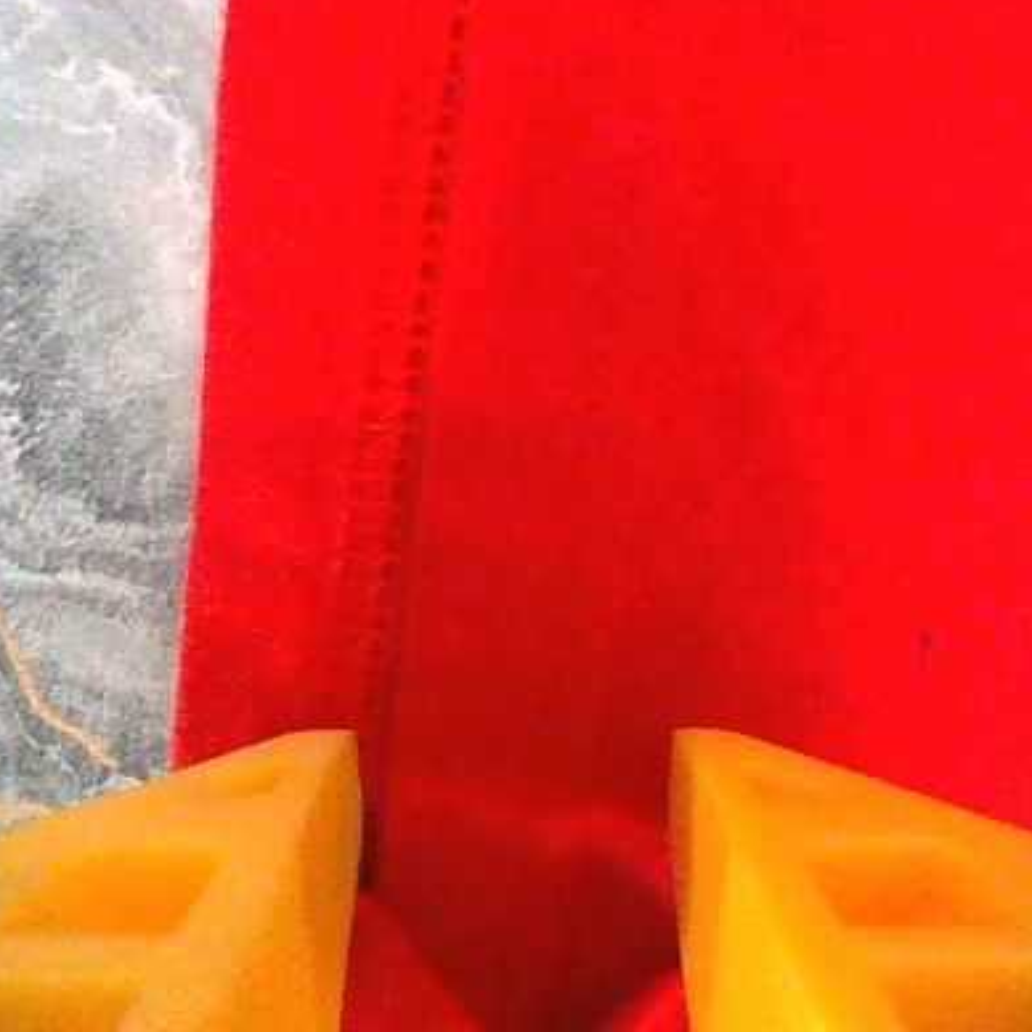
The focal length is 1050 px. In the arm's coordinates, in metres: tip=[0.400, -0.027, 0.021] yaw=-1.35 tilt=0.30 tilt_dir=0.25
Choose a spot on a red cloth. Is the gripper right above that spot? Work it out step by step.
Red cloth: pixel (770, 309)
Going straight down, the gripper lands at: (513, 788)
Offset right in the picture ≈ 0.022 m
Offset up in the picture ≈ 0.043 m
Picture right, in the arm's axes = (cos(yaw), sin(yaw)) = (cos(-1.35), sin(-1.35)) = (0.219, -0.976)
Picture up, in the arm's axes = (-sin(yaw), cos(yaw)) = (0.976, 0.219)
Move = offset right · picture right + offset up · picture up = 0.022 · (0.219, -0.976) + 0.043 · (0.976, 0.219) = (0.047, -0.012) m
Goal = tip + move = (0.400, -0.027) + (0.047, -0.012) = (0.447, -0.039) m
Length of the move = √(0.047² + (-0.012)²) = 0.049 m
Lined up (within 0.02 m)? 0.049 ≥ 0.02, so no
